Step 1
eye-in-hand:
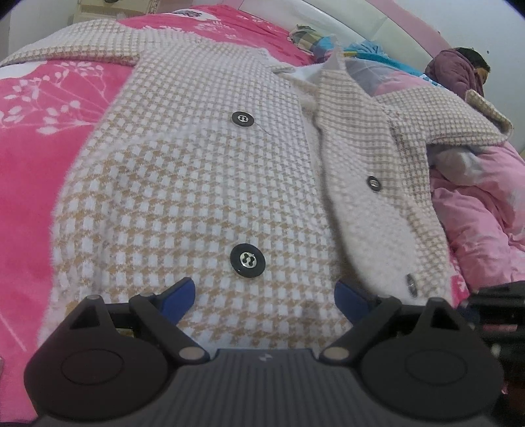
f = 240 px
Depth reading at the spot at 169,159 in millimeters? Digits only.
194
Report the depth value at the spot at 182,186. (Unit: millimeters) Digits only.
191
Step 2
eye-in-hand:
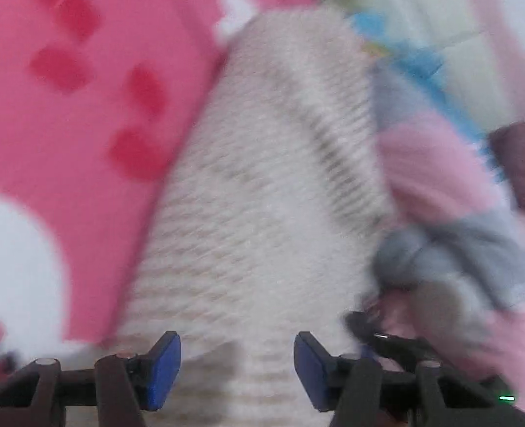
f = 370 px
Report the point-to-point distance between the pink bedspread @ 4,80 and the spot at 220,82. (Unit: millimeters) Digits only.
174
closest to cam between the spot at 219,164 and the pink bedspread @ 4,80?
pink bedspread @ 4,80
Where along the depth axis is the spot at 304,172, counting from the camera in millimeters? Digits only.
280
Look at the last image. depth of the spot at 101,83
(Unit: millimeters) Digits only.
211
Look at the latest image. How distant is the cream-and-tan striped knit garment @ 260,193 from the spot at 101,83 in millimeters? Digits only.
127
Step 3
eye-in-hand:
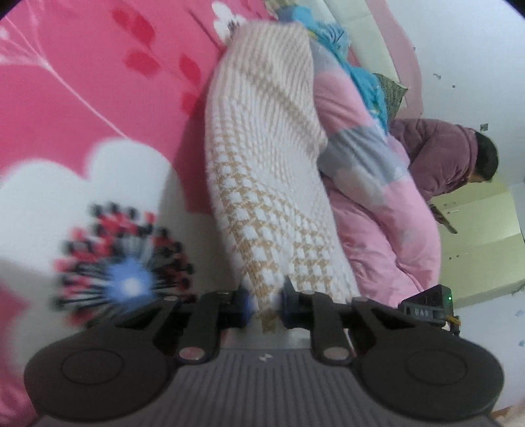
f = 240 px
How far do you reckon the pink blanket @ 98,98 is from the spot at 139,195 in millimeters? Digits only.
97
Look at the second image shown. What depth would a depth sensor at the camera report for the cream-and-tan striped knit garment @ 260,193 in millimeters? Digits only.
238
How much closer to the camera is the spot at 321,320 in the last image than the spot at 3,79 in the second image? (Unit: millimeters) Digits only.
75
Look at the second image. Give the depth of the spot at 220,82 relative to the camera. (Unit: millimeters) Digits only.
290
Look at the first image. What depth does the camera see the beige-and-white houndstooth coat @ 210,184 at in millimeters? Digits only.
206
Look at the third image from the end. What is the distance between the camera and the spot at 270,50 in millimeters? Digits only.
616
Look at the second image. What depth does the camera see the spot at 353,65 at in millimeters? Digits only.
339
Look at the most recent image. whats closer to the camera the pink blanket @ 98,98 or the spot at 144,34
pink blanket @ 98,98
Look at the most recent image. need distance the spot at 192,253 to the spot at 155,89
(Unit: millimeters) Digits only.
174
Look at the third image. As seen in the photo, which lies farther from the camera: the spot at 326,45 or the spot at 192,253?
spot at 326,45
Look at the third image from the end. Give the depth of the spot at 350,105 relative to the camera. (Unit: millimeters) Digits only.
366
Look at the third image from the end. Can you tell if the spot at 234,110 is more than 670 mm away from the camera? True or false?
false
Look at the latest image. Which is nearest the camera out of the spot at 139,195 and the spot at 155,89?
spot at 139,195
